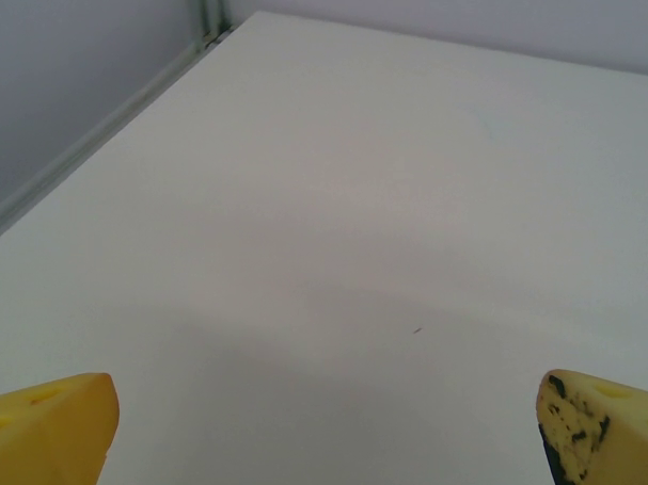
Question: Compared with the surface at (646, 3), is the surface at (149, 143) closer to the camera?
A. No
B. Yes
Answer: B

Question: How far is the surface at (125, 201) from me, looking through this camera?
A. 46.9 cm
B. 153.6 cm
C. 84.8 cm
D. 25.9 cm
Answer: D

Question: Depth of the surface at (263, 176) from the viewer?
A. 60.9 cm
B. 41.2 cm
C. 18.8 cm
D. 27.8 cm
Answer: D

